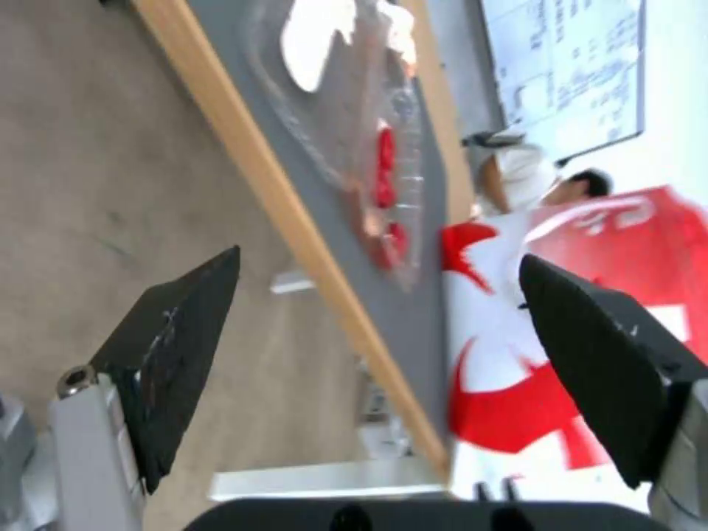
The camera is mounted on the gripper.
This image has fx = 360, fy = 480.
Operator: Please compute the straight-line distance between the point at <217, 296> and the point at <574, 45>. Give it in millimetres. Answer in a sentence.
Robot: The distance separating the point at <217, 296> and the point at <574, 45> is roughly 3190 mm.
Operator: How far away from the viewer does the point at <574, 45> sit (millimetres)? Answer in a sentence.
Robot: The range from the camera to the point at <574, 45> is 2561 mm.
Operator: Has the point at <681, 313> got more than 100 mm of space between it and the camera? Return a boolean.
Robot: True
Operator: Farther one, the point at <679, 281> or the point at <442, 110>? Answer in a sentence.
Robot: Of the point at <679, 281> and the point at <442, 110>, the camera is farther from the point at <442, 110>.
